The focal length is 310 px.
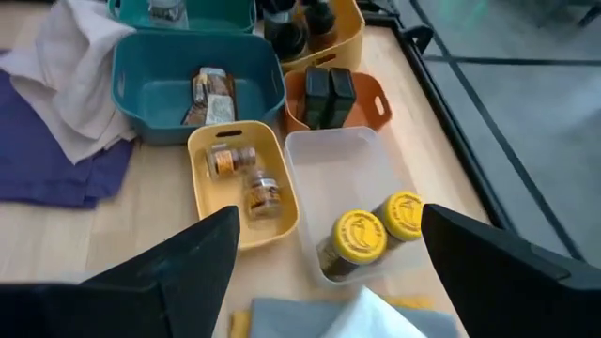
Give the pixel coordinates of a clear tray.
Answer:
(347,174)

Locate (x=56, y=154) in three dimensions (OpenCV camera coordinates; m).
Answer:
(-0.298, -0.019, 0.373)

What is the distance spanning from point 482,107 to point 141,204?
7.087 ft

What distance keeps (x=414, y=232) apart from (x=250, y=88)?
1.098 ft

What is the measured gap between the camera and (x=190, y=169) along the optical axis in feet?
1.32

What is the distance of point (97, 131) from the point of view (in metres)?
0.38

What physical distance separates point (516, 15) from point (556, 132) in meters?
1.44

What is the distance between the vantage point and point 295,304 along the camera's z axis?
32.1 centimetres

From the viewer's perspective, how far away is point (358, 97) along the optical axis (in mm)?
508

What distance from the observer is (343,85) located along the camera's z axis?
418 mm

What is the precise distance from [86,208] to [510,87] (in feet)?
8.49

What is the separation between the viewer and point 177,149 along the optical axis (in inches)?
16.34

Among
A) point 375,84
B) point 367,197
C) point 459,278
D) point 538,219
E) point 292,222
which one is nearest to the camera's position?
point 459,278

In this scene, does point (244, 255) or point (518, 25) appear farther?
point (518, 25)

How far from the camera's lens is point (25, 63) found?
0.41m

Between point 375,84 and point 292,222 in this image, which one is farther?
point 375,84

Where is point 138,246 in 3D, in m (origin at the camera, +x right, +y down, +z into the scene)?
(-0.181, 0.086, 0.343)

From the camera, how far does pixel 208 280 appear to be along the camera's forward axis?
8.0cm
